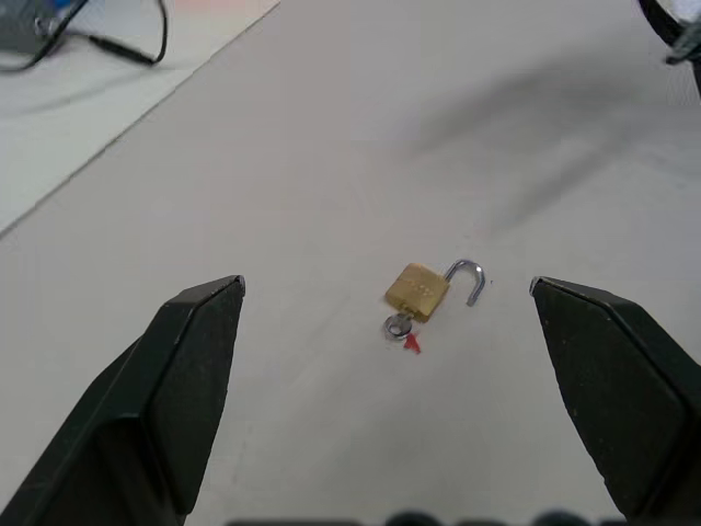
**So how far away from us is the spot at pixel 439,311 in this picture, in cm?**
21 centimeters

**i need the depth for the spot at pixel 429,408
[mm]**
175 millimeters

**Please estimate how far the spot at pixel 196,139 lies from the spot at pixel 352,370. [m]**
0.19 meters

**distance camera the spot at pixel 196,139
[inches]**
11 inches

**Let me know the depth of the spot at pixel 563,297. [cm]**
9 centimeters

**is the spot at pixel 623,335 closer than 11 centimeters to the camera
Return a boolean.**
true

